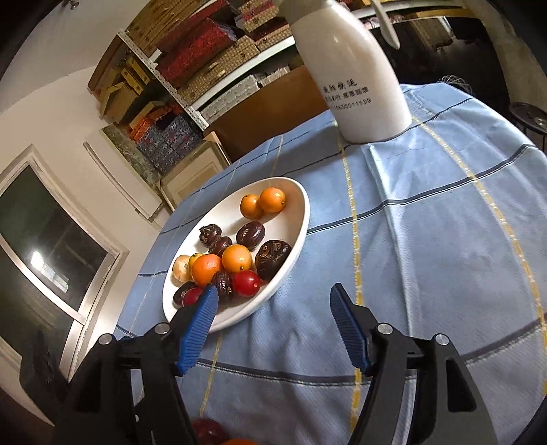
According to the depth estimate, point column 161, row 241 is 0.574 m from the camera.
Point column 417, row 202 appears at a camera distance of 0.179 m.
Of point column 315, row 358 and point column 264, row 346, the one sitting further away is point column 264, row 346.
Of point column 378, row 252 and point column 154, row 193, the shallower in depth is point column 378, row 252.
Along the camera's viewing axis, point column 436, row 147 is 0.202 m out.
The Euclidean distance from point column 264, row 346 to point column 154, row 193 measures 1.608 m.
